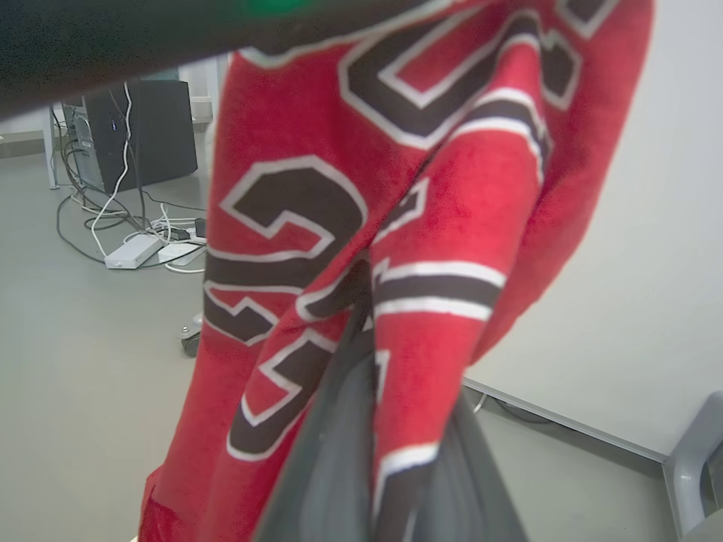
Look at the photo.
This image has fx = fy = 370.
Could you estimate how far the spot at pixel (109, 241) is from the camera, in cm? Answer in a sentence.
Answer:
The z-distance from the camera to the spot at pixel (109, 241) is 131.7 cm.
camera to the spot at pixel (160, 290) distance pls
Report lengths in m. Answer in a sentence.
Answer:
Looking through the camera, the spot at pixel (160, 290) is about 1.073 m away.
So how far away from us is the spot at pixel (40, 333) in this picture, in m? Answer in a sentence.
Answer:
The estimated depth of the spot at pixel (40, 333) from the camera is 0.891 m.
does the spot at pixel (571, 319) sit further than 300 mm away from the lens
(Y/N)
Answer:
Y
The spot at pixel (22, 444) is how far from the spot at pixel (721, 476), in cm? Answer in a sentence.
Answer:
A straight line from the spot at pixel (721, 476) to the spot at pixel (22, 444) would be 116.0 cm long.
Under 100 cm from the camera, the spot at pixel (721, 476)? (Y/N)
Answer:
Y
